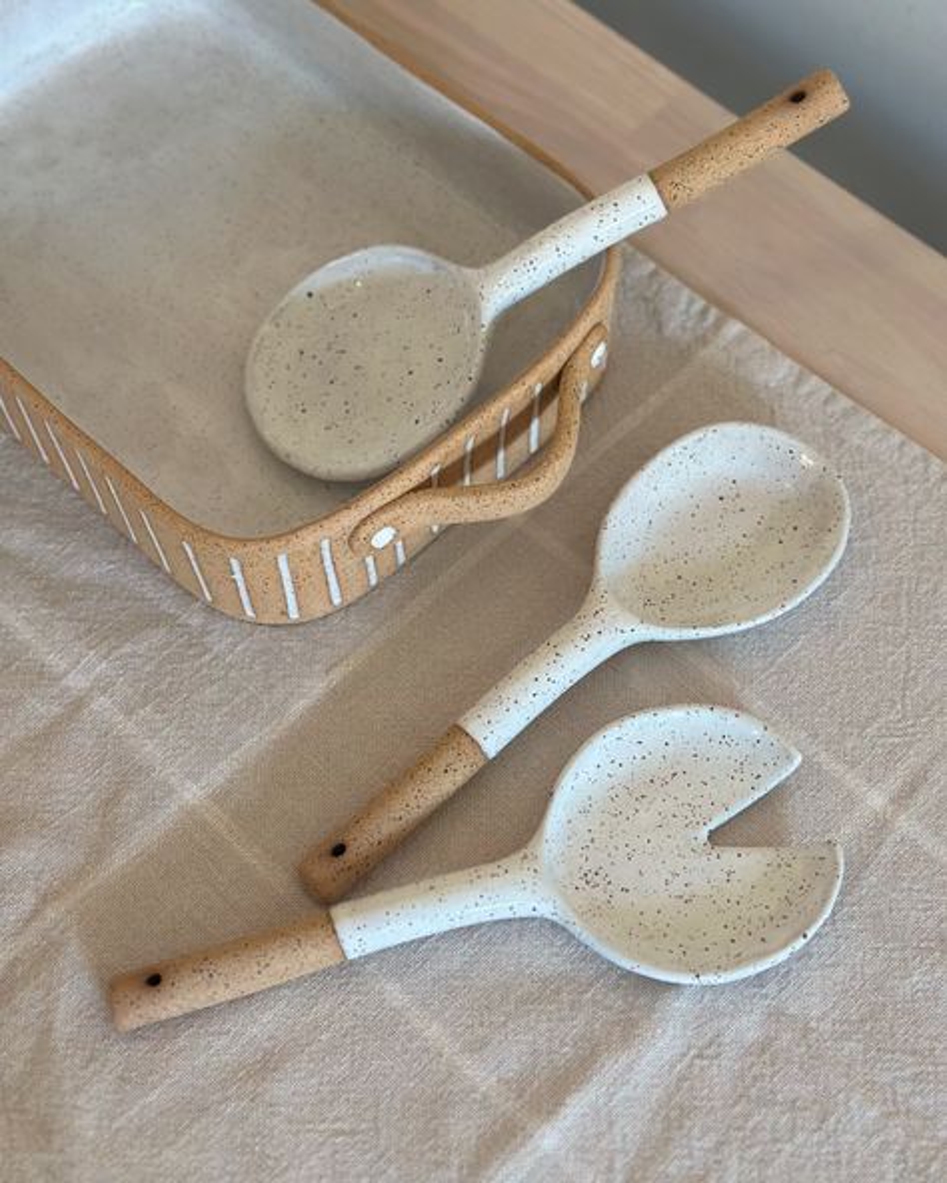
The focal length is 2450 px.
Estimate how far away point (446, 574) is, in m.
0.87
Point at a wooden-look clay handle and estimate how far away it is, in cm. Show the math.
Pixel: (500, 490)
Opposite edges: (360, 556), (604, 358)
Apparent size = √((604 - 360)² + (556 - 358)²) = 314 px
Actual size ≈ 10.4 cm
Depth = focal length × actual size / apparent size = 2450 × 10.4 / 314 = 81.1 cm
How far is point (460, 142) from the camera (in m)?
0.93
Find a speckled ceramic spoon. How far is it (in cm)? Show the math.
Pixel: (580, 876)
Opposite edges: (112, 996), (832, 846)
Apparent size = √((832 - 112)² + (996 - 846)²) = 735 px
Actual size ≈ 23.7 cm
Depth = focal length × actual size / apparent size = 2450 × 23.7 / 735 = 79.0 cm
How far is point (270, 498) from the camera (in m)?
0.88
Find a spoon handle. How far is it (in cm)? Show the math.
Pixel: (330, 940)
Opposite edges: (110, 1004), (538, 876)
Apparent size = √((538 - 110)² + (1004 - 876)²) = 447 px
Actual size ≈ 14.2 cm
Depth = focal length × actual size / apparent size = 2450 × 14.2 / 447 = 77.8 cm
